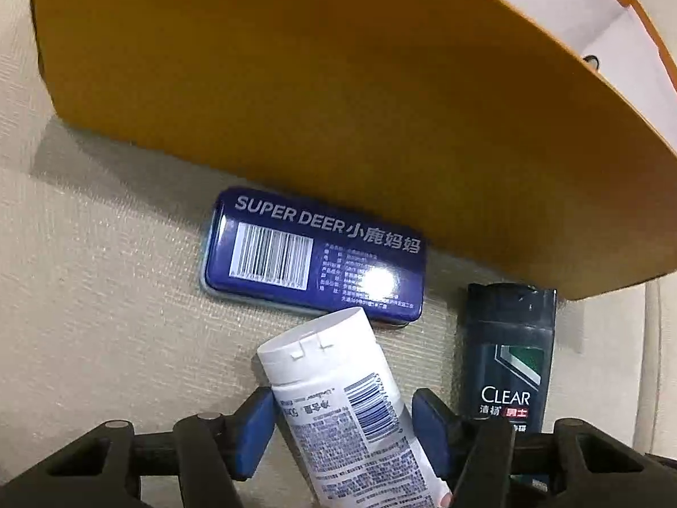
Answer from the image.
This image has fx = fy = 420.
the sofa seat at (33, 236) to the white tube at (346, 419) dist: 128 millimetres
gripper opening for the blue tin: 44 millimetres
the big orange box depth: 106 millimetres
